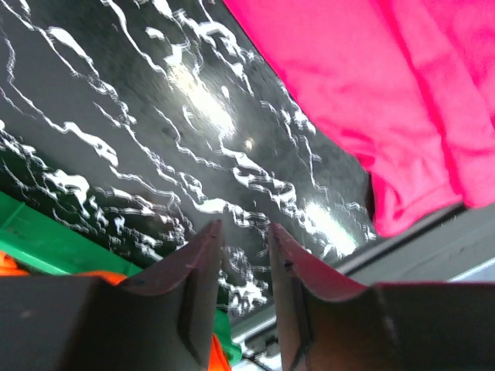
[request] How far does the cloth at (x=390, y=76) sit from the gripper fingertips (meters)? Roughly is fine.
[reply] 0.20
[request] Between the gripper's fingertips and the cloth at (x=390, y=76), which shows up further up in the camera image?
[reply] the cloth at (x=390, y=76)
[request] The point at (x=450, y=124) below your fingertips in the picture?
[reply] no
